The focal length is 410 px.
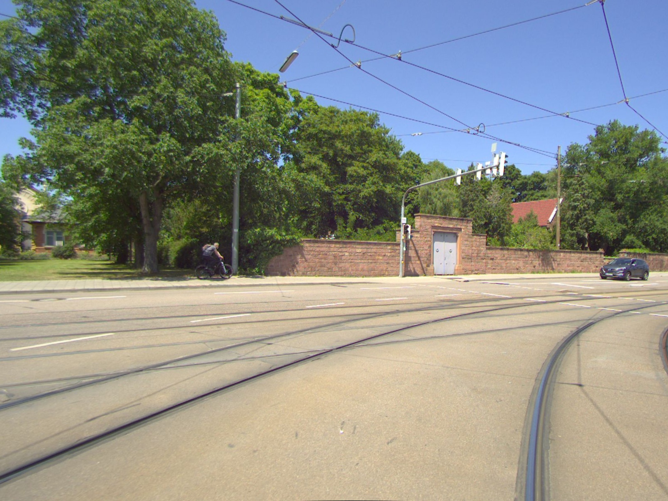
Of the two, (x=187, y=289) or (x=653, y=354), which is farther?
(x=187, y=289)

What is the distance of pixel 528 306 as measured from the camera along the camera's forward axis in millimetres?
12224

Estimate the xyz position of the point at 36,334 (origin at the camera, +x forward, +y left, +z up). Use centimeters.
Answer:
(764, 530, -145)

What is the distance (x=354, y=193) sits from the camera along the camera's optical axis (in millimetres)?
28033

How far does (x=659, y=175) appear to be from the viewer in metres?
52.4

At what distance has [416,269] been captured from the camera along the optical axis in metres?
26.6

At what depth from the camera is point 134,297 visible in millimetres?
13035

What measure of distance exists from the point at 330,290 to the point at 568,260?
28.4 m

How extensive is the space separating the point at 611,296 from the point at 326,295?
36.9ft

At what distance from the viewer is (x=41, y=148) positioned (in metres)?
16.1

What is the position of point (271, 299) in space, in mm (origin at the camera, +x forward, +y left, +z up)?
(12873, 1920, -1472)

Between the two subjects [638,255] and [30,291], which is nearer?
[30,291]

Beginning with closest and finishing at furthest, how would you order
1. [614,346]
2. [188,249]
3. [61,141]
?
[614,346], [61,141], [188,249]

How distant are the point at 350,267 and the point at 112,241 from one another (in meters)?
19.5

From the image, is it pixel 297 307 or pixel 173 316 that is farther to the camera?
pixel 297 307

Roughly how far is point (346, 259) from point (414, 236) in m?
5.34

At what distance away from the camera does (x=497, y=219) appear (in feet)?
178

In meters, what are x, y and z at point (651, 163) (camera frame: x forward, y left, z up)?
(53.66, -43.14, 11.41)

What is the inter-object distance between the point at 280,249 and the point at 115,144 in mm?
8981

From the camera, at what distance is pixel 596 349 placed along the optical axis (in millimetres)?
6574

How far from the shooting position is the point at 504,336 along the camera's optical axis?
7642 millimetres

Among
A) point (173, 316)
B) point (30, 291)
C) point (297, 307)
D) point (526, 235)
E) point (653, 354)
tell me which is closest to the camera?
point (653, 354)

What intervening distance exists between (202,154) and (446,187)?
61.0 meters
